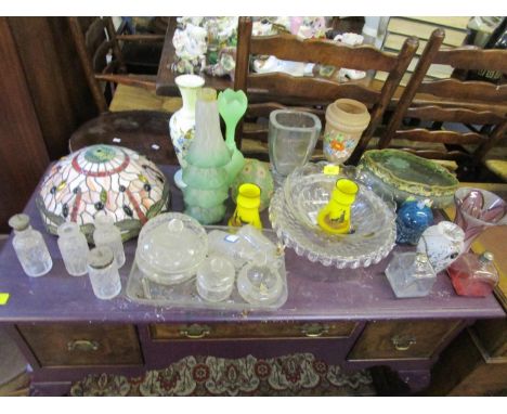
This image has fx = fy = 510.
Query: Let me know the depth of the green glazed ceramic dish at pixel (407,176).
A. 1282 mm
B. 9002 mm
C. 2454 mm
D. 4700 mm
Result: A
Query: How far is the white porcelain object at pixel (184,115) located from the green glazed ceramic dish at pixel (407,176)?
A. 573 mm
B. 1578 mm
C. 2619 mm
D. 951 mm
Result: A
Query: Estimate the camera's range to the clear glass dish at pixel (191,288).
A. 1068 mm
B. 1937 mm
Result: A
